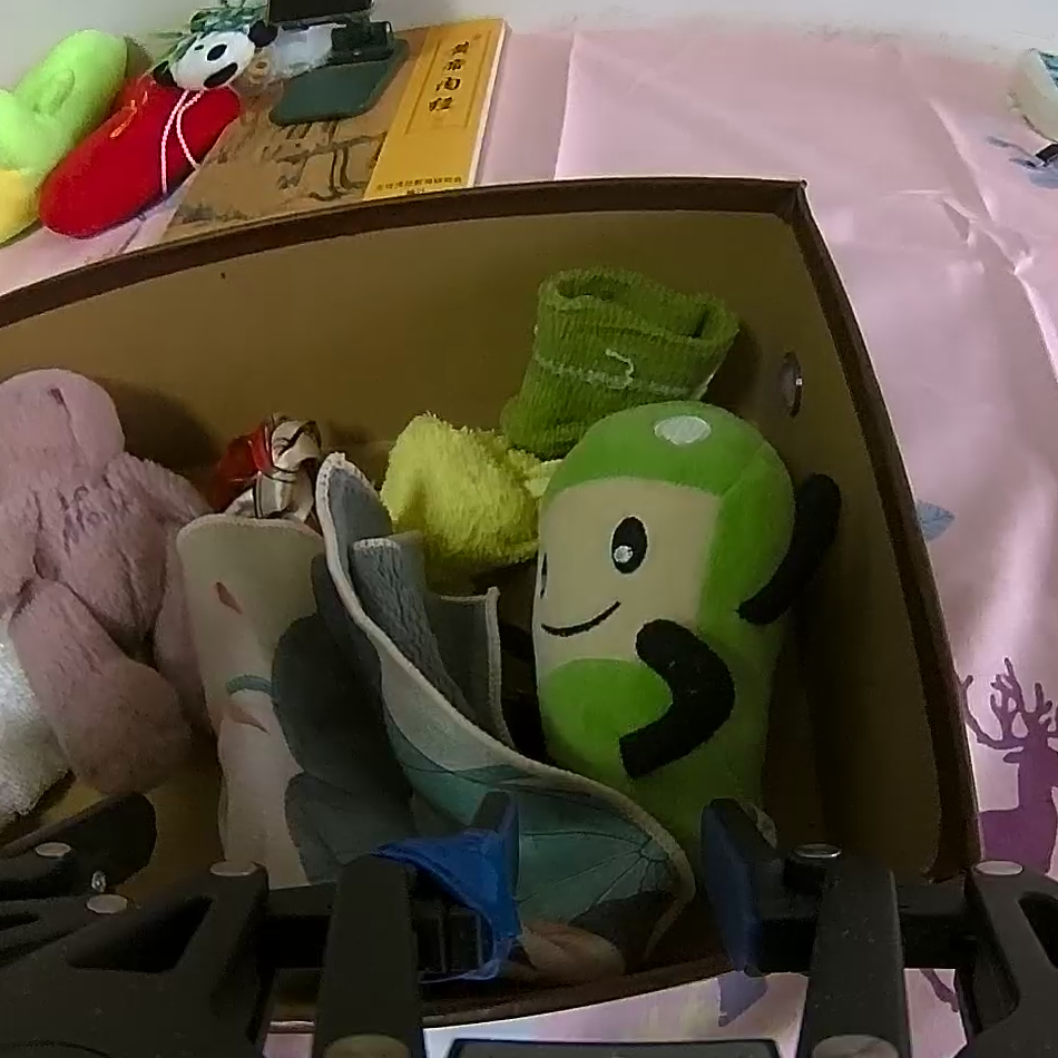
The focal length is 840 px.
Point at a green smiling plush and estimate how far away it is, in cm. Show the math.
Location: (677, 542)
Endpoints: (613, 786), (717, 409)
Span in pixels = √((717 - 613)² + (786 - 409)²) = 391 px
Actual span ≈ 10.6 cm
Depth = focal length × actual span / span in pixels = 840 × 10.6 / 391 = 22.8 cm
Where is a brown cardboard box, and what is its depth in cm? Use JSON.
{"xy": [369, 315], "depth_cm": 26.5}
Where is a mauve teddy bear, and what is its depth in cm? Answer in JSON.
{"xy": [71, 547], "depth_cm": 22.9}
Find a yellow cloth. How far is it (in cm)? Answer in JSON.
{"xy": [461, 487], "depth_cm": 25.7}
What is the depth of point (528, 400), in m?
0.270
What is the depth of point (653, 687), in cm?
19.9
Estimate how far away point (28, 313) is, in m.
0.232
